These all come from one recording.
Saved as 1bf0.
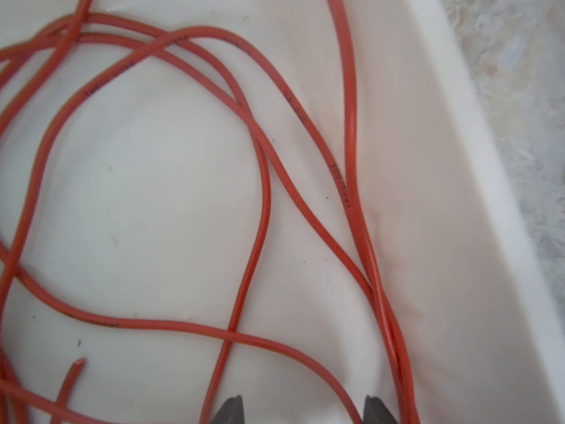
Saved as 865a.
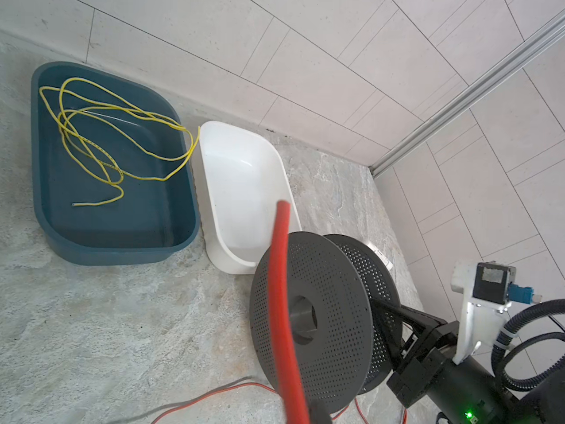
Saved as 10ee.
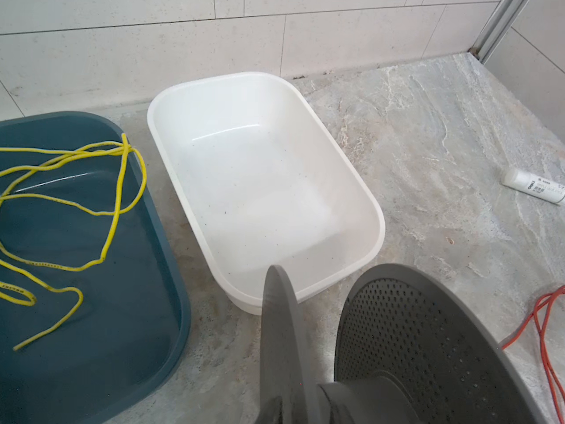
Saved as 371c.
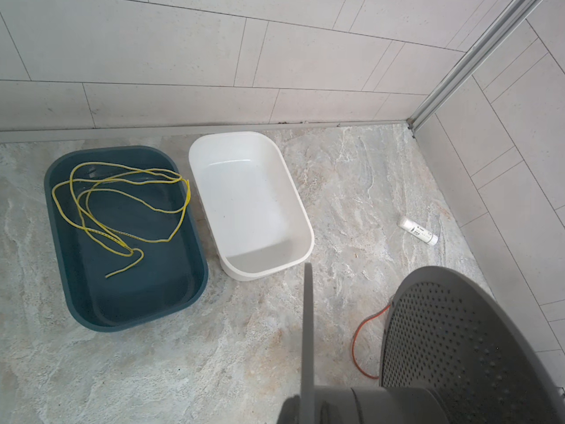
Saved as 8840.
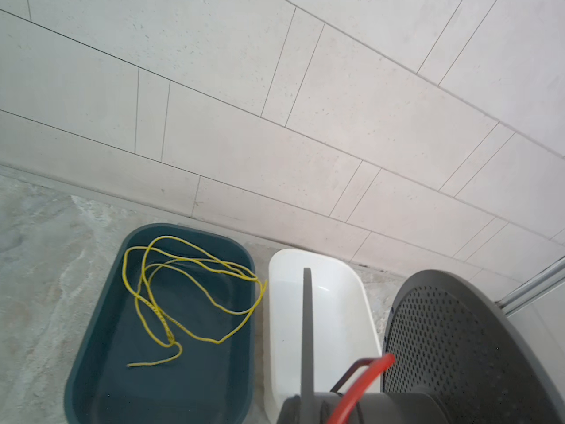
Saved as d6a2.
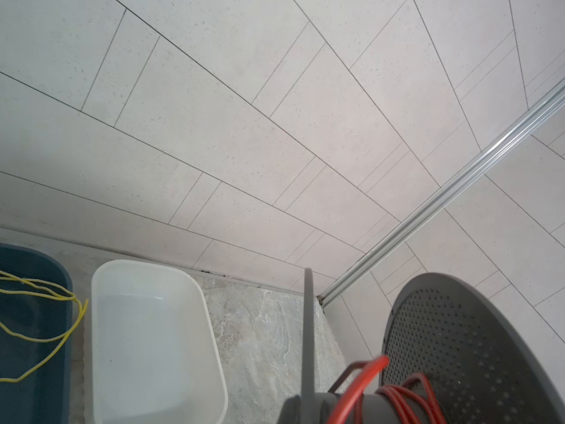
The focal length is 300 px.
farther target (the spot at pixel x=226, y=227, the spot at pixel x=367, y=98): the spot at pixel x=226, y=227
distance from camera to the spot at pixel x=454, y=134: 66.0 cm
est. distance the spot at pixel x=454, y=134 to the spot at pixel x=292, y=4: 46.0 cm
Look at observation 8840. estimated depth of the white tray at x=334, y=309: 48.6 cm
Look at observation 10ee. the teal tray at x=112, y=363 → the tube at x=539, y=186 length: 53.7 cm
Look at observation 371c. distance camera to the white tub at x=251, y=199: 56.9 cm
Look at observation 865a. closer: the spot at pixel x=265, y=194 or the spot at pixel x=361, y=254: the spot at pixel x=361, y=254
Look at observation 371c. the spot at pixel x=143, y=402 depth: 38.3 cm
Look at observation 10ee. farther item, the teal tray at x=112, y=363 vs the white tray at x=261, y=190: the white tray
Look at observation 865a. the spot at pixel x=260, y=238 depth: 53.6 cm
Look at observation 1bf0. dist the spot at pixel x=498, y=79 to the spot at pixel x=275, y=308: 12.3 cm
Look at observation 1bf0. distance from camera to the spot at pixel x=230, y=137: 11.7 cm
